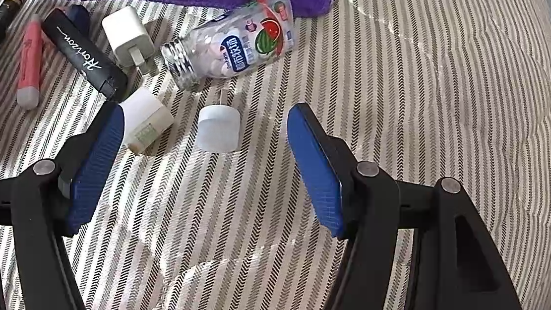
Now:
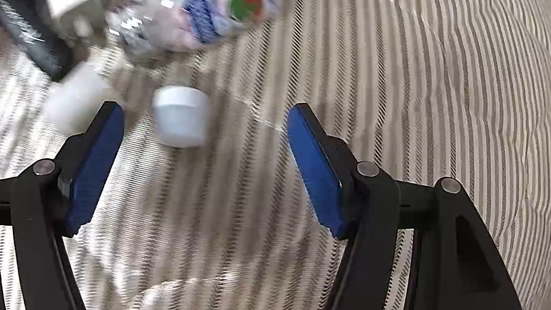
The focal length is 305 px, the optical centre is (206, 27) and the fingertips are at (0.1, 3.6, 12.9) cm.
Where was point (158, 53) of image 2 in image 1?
[200, 79]
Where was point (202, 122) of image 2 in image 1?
[235, 133]
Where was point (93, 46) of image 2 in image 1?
[146, 74]
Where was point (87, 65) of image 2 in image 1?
[141, 88]
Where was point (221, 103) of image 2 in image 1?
[250, 118]
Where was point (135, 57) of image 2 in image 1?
[181, 82]
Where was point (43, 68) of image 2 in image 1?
[101, 90]
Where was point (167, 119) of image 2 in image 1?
[206, 130]
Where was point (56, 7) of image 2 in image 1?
[113, 41]
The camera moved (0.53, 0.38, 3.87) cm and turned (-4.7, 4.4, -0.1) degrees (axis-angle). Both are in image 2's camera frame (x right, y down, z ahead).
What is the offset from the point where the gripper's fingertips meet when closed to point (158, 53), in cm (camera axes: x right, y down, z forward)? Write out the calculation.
Same point in image 1: (200, 79)
Lens distortion: small
Without the rotation = (200, 79) rotated by (4.7, -4.4, 0.1) degrees = (177, 54)
Disparity in x = 177 - 158 = 19 px
Pixels from centre = 177 - 206 = -29 px
Depth = (focal length × move right - pixels from centre × move ahead) / disparity = (305 × 0.53 - (-29) × 3.87) / 19 = (161.65 - (-112.23)) / 19 = 273.88 / 19 = 14.4 cm
Right of the camera = (x - centre x) × depth / focal length = (158 - 206) × 14.4 / 305 = -2.3 cm
Down from the camera = (y - centre y) × depth / focal length = (53 - 27) × 14.4 / 305 = 1.2 cm
From the fingertips = (right, down, depth) - fingertips = (-2.3, 1.2, 14.4) - (0.1, 3.6, 12.9) = (-2.4, -2.4, 1.5) cm
Between the fingers? no
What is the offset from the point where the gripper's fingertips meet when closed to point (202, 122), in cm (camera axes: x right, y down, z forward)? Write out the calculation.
Same point in image 1: (235, 133)
Lens distortion: too large to triangulate
Depth ≈ 12.2 cm
Right of the camera = (x - centre x) × depth / focal length = (202 - 206) × 12.2 / 305 = -0.2 cm
Down from the camera = (y - centre y) × depth / focal length = (122 - 27) × 12.2 / 305 = 3.8 cm
From the fingertips = (right, down, depth) - fingertips = (-0.2, 3.8, 12.2) - (0.1, 3.6, 12.9) = (-0.3, 0.2, -0.7) cm
Between the fingers? yes
